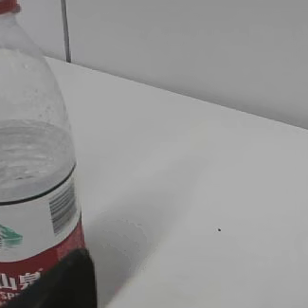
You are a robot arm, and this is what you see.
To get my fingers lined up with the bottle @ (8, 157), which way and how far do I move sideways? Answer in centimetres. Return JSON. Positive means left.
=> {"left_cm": 10}
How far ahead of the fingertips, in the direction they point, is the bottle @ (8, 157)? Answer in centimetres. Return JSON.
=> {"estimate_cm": 11}
